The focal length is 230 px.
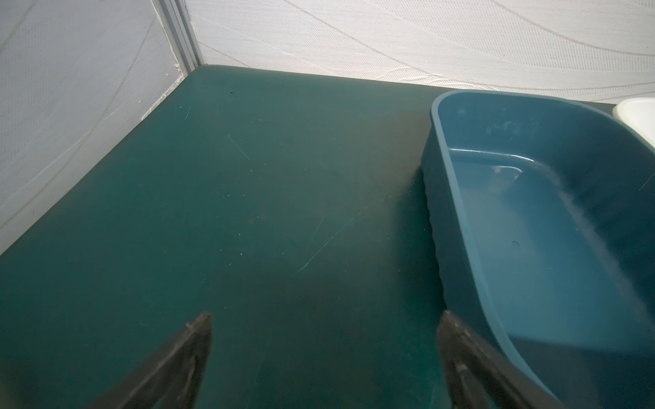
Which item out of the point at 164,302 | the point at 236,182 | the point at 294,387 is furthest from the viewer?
the point at 236,182

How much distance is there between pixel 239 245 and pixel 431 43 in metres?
0.378

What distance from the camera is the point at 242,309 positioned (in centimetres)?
16.5

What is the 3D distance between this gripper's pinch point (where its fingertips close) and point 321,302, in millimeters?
78

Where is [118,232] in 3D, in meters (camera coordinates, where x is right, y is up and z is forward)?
(-0.181, -0.030, 0.202)

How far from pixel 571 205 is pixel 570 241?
4.2 centimetres

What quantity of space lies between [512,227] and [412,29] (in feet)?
0.955

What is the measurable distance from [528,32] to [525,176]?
0.221 metres

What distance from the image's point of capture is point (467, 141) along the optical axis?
254 millimetres

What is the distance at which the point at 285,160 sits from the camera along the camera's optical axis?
261 millimetres

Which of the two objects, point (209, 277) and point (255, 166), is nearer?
point (209, 277)

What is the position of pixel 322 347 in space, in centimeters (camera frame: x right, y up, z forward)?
(-0.1, -9.3, 15.2)

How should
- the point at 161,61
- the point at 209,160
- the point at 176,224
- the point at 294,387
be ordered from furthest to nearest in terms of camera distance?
the point at 161,61, the point at 209,160, the point at 176,224, the point at 294,387

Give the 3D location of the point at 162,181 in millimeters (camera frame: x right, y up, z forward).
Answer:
(-168, 15, 239)

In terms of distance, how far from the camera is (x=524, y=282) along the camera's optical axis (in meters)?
0.175

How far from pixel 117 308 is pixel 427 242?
24.4cm

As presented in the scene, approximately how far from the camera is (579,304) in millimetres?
166

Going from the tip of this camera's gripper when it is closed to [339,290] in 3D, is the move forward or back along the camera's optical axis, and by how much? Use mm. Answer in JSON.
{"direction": "forward", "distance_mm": 80}

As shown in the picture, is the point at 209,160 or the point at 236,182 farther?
the point at 209,160

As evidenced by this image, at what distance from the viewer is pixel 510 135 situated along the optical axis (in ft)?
0.801

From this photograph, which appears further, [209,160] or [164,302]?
[209,160]

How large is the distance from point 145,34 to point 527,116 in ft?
1.623

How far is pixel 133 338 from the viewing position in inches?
6.06

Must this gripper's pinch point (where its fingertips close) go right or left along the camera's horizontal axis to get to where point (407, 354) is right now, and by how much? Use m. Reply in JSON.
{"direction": "right", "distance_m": 0.056}

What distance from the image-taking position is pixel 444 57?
0.357 metres

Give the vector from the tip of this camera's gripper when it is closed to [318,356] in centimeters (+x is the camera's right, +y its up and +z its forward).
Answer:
(-0.2, -4.6, 5.5)

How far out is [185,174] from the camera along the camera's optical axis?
246mm
